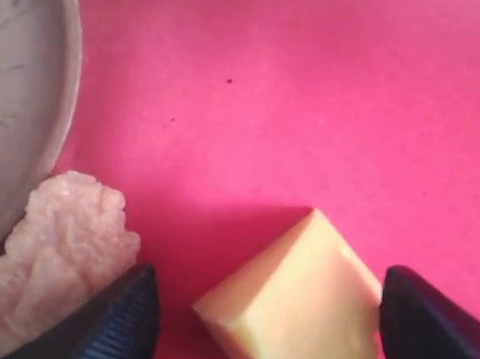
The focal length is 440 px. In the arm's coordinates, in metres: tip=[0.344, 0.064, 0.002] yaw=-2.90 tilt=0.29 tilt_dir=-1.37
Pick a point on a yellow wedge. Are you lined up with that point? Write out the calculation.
Yellow wedge: at (296, 322)
Going straight down, the gripper lands at: (273, 298)
Offset right in the image ≈ 0.005 m
Offset up in the image ≈ 0.002 m
Image right, in the arm's axes = (cos(yaw), sin(yaw)) = (cos(-2.90), sin(-2.90)) = (-0.971, -0.239)
Image up, in the arm's axes = (-sin(yaw), cos(yaw)) = (0.239, -0.971)
Move = offset right * image right + offset up * image up = 0.005 * (-0.971, -0.239) + 0.002 * (0.239, -0.971) = (-0.004, -0.003) m
New position = tip + move = (0.344, 0.064) + (-0.004, -0.003) = (0.340, 0.061) m
Distance to move = sqrt((-0.004)^2 + (-0.003)^2) = 0.005 m
Lined up (within 0.02 m)? 0.005 < 0.02, so yes
